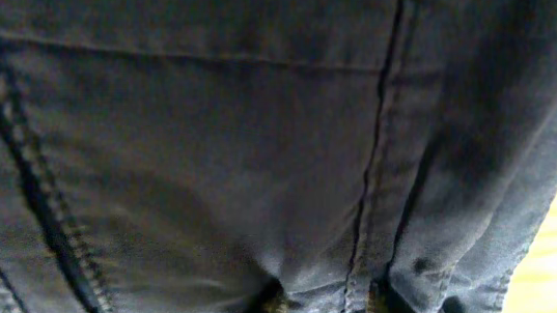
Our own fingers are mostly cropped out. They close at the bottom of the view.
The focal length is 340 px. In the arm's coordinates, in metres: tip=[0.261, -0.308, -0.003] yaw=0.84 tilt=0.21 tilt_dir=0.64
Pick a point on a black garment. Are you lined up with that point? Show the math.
Black garment: at (308, 143)
Where the gripper would land: (323, 295)
Offset right in the image: about -0.004 m
Offset up in the image: about 0.046 m
Image right, in the arm's axes = (cos(yaw), sin(yaw)) = (cos(0.84), sin(0.84)) = (0.667, 0.745)
Image up, in the arm's axes = (-sin(yaw), cos(yaw)) = (-0.745, 0.667)
Move = offset right * image right + offset up * image up = -0.004 * (0.667, 0.745) + 0.046 * (-0.745, 0.667) = (-0.037, 0.028) m
Goal = tip + move = (0.261, -0.308) + (-0.037, 0.028) = (0.224, -0.280) m
Length of the move = sqrt((-0.037)^2 + 0.028^2) = 0.046 m
Lined up (within 0.02 m)? 0.046 >= 0.02, so no
